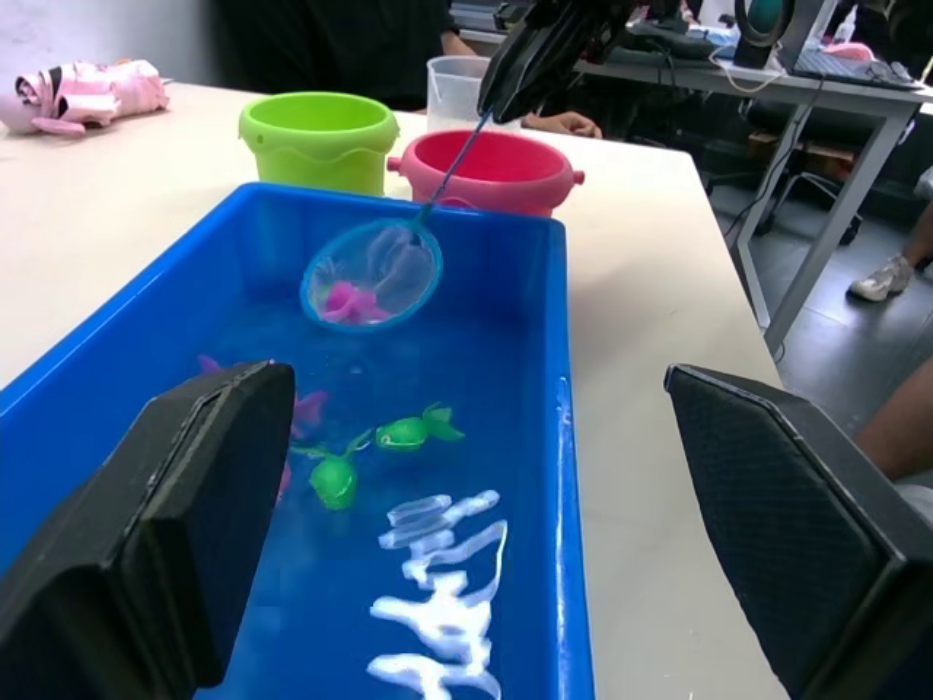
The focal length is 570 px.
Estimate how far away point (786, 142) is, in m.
1.68
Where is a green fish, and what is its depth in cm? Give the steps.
Location: (403, 436)
Edge pixels: (376, 437), (449, 421)
Span in pixels = sqrt((449 - 376)^2 + (437 - 421)^2) = 75 px
Real span ≈ 3.4 cm
Depth = focal length * real span / span in pixels = 570 * 3.4 / 75 = 25.8 cm
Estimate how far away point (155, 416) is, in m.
0.07
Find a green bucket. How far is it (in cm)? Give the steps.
Location: (309, 139)
Edge pixels: (240, 129), (390, 148)
Span in pixels = sqrt((390 - 240)^2 + (148 - 129)^2) = 151 px
Real span ≈ 10.5 cm
Depth = focal length * real span / span in pixels = 570 * 10.5 / 151 = 39.6 cm
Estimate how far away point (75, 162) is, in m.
0.54
